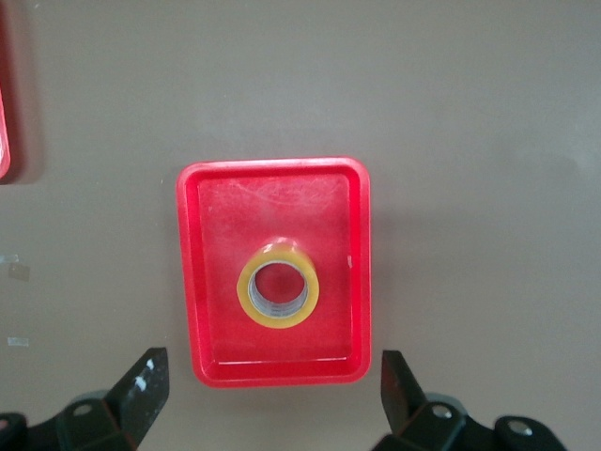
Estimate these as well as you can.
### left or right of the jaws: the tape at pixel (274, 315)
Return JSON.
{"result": "left"}

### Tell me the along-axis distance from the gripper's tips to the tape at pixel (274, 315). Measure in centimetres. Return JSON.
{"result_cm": 33.7}

